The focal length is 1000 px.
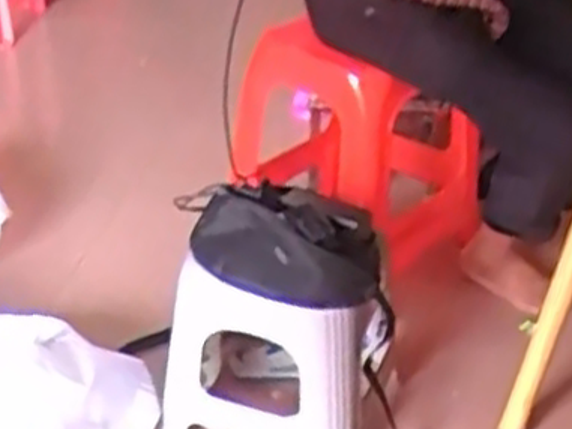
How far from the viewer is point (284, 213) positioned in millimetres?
1356

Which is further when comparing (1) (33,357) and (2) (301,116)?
(2) (301,116)

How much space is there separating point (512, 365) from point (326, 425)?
0.398 metres

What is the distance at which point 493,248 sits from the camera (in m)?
1.866

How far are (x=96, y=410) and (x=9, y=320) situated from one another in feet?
0.654

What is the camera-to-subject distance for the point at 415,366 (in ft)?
5.346

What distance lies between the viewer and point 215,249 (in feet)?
4.411

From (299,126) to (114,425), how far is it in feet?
2.723

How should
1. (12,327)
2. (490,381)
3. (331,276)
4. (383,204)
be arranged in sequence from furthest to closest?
(383,204) → (490,381) → (12,327) → (331,276)

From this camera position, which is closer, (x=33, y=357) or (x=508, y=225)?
(x=33, y=357)

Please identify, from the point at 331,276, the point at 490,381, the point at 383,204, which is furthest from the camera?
the point at 383,204

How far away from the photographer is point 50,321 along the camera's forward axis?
4.786 feet

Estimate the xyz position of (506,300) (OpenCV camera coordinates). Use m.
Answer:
(0.417, 0.163, 1.887)

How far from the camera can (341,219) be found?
1.356 metres

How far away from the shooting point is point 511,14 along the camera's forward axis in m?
1.552

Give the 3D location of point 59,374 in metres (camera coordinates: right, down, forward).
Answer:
(-0.307, 0.217, 1.354)

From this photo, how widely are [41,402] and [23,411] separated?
27 millimetres

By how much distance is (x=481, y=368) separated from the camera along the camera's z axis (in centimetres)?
162.3

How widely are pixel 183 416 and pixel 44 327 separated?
0.795 ft

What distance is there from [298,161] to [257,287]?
77.6cm

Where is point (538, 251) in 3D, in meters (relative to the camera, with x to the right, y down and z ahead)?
(0.444, 0.065, 1.760)

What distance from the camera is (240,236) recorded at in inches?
52.81
